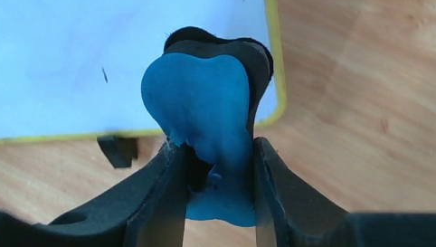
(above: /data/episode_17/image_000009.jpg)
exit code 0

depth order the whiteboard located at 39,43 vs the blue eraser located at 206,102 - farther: The whiteboard.
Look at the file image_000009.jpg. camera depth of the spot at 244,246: 10.7 inches.
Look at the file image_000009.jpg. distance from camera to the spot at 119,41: 8.5 inches.
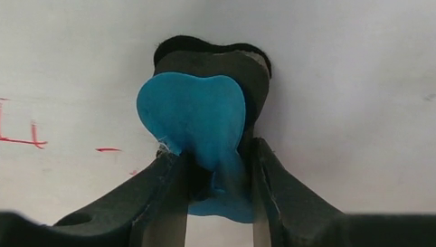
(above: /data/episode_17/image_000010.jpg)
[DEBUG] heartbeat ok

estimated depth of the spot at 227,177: 4.9 inches.
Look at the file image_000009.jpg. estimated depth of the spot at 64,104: 10.1 inches.
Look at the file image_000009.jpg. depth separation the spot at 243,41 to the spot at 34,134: 6.2 inches.
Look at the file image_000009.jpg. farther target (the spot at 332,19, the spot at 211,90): The spot at 332,19.
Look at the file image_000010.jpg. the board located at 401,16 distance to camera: 4.4 inches.
